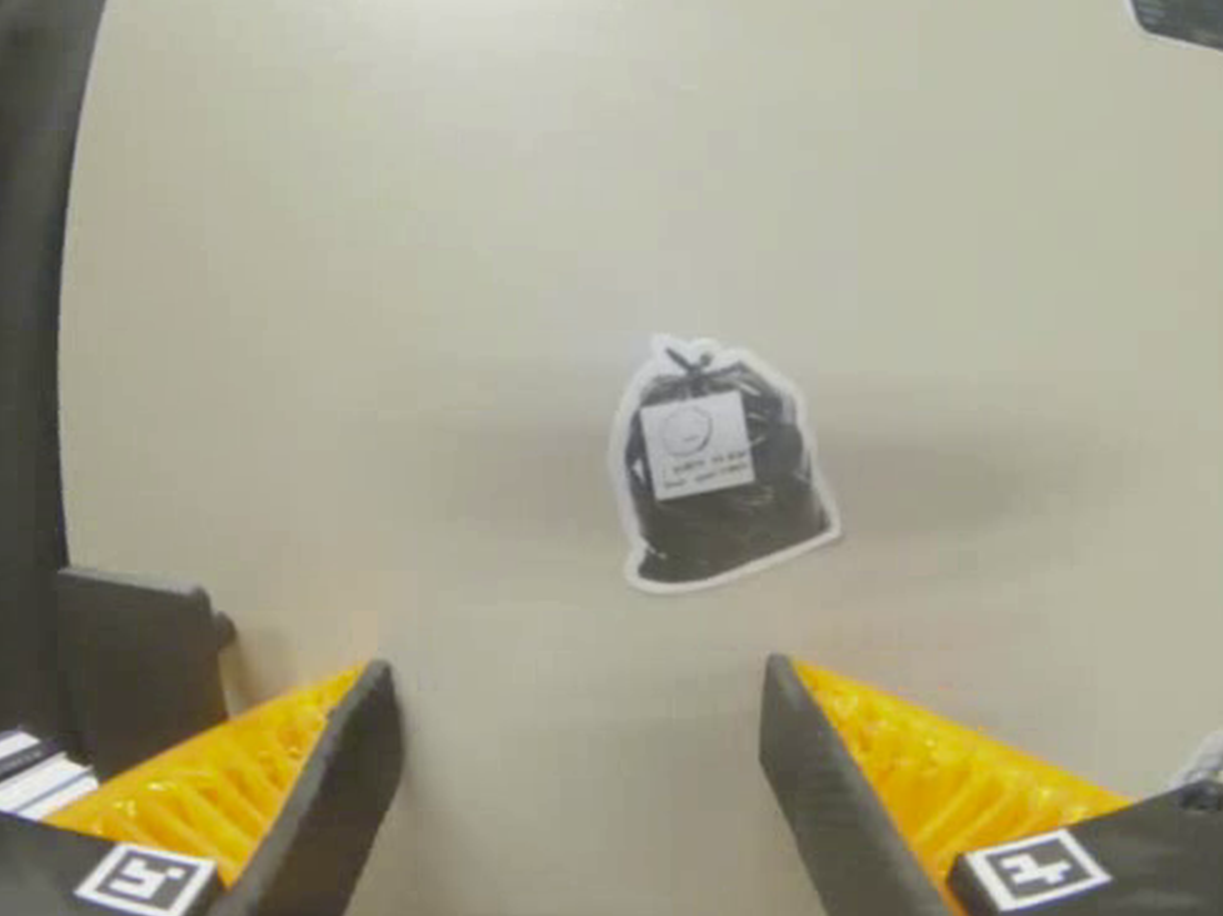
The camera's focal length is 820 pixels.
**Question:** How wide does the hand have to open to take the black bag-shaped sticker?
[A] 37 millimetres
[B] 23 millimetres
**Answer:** A

